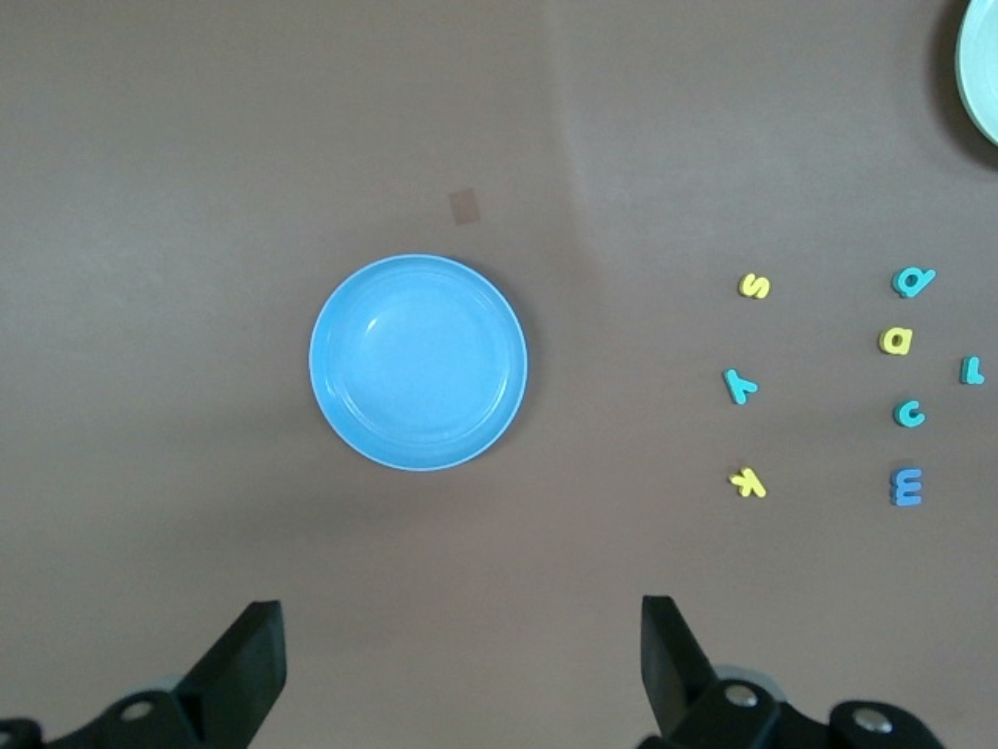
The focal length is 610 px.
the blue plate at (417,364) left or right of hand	left
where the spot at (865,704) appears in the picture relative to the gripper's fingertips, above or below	below
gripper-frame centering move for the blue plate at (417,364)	2.8 in to the left, 1.7 in up
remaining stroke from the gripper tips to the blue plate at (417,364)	16.0 in
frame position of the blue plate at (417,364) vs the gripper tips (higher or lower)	higher
